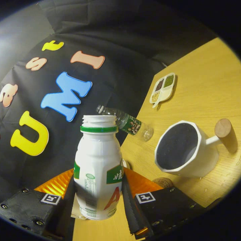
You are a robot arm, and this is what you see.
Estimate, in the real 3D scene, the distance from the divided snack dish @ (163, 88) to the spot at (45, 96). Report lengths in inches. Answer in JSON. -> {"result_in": 29.8}
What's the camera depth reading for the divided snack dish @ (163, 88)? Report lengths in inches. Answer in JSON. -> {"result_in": 17.9}
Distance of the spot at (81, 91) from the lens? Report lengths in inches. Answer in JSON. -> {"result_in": 28.2}
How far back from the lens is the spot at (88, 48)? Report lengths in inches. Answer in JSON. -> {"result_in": 30.5}
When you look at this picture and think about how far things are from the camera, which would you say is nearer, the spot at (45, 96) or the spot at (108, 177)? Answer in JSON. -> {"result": "spot at (108, 177)"}
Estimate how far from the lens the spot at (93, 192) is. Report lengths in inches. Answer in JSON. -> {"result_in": 3.4}
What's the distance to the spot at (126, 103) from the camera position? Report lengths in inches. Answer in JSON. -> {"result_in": 30.9}
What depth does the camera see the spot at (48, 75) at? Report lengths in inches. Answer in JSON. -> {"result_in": 26.2}
